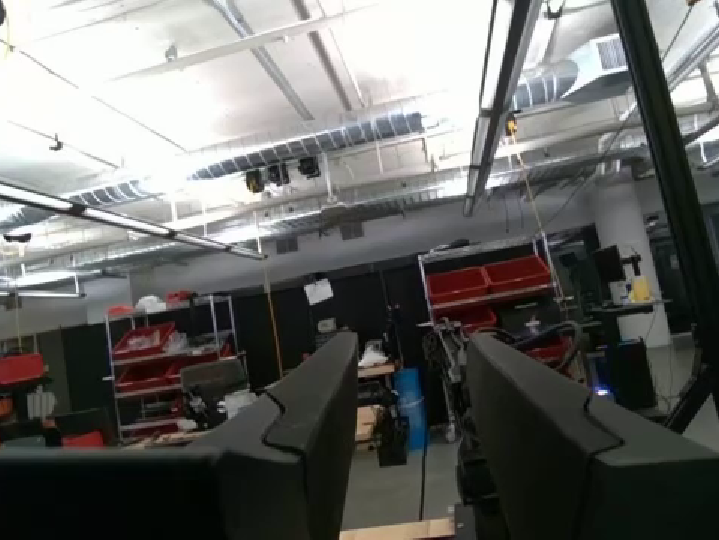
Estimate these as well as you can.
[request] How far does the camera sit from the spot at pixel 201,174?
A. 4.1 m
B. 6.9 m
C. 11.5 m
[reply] A. 4.1 m
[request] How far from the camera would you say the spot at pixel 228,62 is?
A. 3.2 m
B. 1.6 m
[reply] A. 3.2 m
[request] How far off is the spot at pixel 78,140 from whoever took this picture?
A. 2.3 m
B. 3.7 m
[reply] B. 3.7 m
